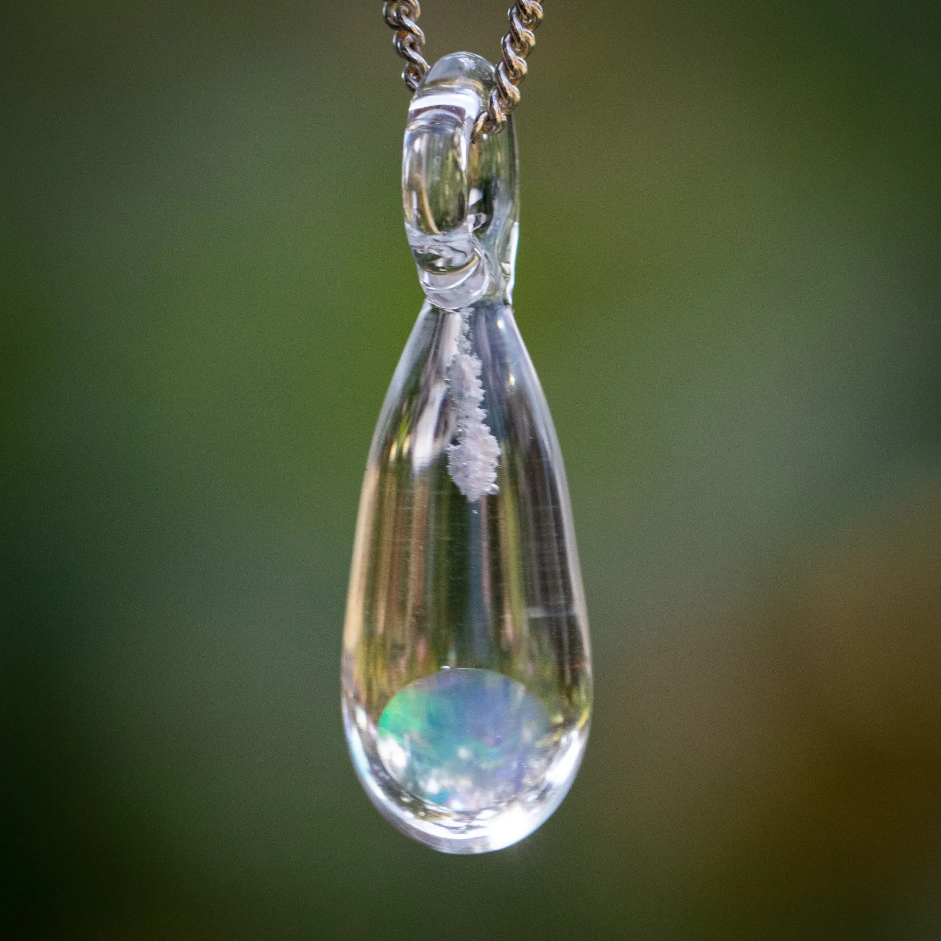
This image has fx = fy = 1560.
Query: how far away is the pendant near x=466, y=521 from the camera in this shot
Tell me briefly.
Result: That's 7.4 centimetres.
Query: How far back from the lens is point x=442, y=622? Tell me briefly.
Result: That's 7.4 centimetres.
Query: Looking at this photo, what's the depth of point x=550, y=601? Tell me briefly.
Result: I'd say 7.5 centimetres.
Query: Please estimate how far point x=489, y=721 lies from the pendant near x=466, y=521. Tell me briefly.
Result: approx 1.0 centimetres
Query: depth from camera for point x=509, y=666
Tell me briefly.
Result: The camera is 7.4 centimetres from point x=509, y=666.
